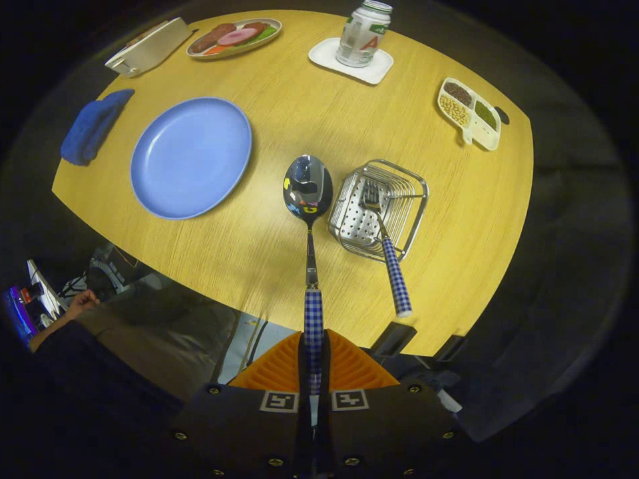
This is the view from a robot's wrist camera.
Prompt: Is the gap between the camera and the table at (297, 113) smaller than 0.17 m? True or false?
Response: False.

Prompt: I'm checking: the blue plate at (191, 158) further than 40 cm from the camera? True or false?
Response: False.

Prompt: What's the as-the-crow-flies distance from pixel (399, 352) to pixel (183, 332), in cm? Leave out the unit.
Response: 46.7

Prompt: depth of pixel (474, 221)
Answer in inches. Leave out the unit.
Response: 12.6

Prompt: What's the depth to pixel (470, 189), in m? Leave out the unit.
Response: 0.311

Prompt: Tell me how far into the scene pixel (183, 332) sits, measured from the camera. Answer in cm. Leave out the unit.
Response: 38.3

